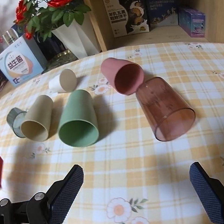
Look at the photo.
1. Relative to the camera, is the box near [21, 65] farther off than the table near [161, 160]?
Yes.
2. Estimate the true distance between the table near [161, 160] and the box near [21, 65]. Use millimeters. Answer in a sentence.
Measured point to point, the table near [161, 160] and the box near [21, 65] are 775 millimeters apart.
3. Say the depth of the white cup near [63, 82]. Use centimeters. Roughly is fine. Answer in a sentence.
In camera coordinates, the white cup near [63, 82] has a depth of 36 centimeters.
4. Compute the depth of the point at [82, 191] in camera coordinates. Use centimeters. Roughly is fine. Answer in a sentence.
Looking through the camera, the point at [82, 191] is about 21 centimeters away.
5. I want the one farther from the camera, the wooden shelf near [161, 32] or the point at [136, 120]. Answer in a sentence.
When the wooden shelf near [161, 32] and the point at [136, 120] are compared by camera distance, the farther is the wooden shelf near [161, 32].
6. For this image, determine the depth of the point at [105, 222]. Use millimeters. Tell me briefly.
The point at [105, 222] sits 167 millimeters from the camera.
